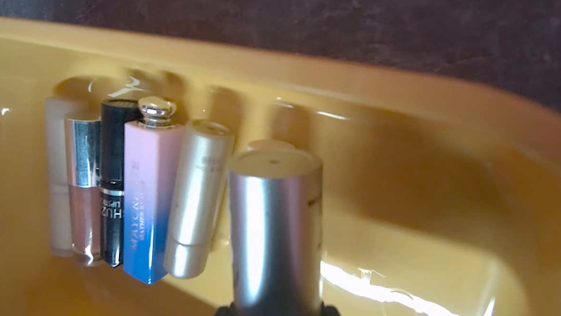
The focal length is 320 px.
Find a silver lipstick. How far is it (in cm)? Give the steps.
Location: (277, 240)
Endpoints: (233, 289), (320, 289)
Size in the image = 320 - 233 = 87 px
Actual size ≈ 2.1 cm
Distance from the camera = focal length × actual size / size in the image = 320 × 2.1 / 87 = 7.7 cm
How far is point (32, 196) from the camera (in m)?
0.173
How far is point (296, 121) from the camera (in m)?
0.125
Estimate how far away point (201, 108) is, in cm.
14.5
